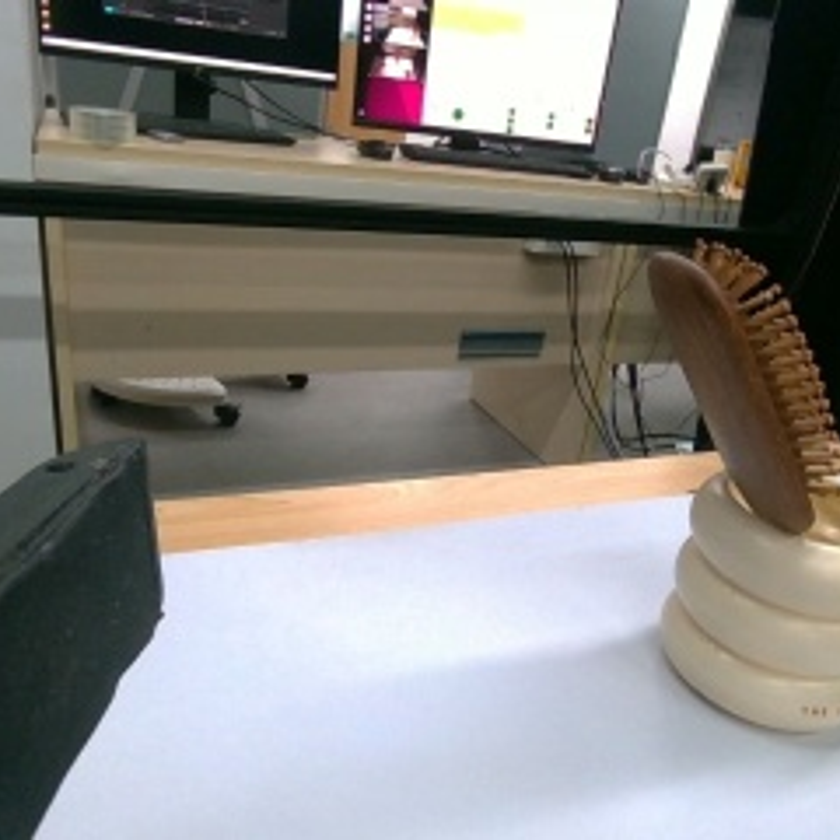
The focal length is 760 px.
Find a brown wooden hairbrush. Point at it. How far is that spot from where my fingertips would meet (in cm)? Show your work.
Where the fingertips would meet: pixel (493, 470), depth ~ 11.4 cm
Brown wooden hairbrush: pixel (740, 341), depth ~ 28.3 cm
Forward = object depth - fingertip depth = 28.3 - 11.4 = 16.9 cm
Right of the fingertips ~ 10.7 cm
Down from the fingertips ~ -3.7 cm
Total distance = sqrt(forward**2 + right**2 + down**2) = sqrt(16.9**2 + 10.7**2 + (-3.7)**2) = 20.3 cm
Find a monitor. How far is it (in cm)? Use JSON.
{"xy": [481, 71], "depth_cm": 175.4}
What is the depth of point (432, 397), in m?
2.39
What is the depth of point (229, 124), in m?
1.66
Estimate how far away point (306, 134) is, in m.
1.80
